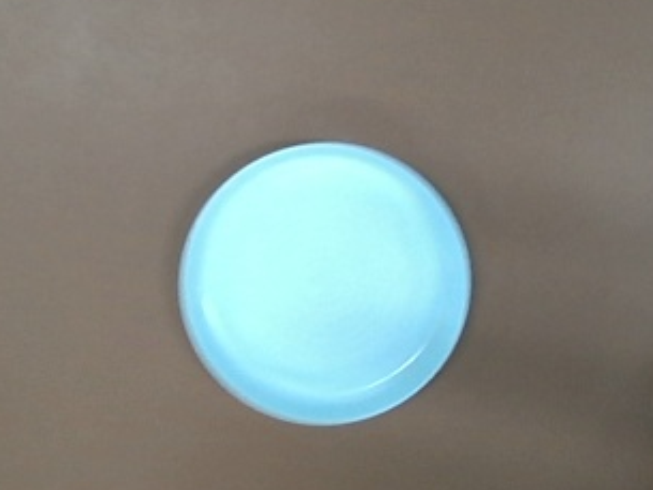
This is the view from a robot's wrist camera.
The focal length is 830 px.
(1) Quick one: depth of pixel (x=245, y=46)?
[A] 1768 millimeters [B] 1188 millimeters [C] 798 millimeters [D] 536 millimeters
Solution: D
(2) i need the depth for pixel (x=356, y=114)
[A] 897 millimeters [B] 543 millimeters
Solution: B
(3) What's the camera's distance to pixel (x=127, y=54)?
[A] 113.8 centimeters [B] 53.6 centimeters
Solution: B
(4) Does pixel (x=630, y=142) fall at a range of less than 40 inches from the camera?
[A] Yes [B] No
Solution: A
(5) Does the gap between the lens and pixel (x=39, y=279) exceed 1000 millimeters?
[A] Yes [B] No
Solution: B
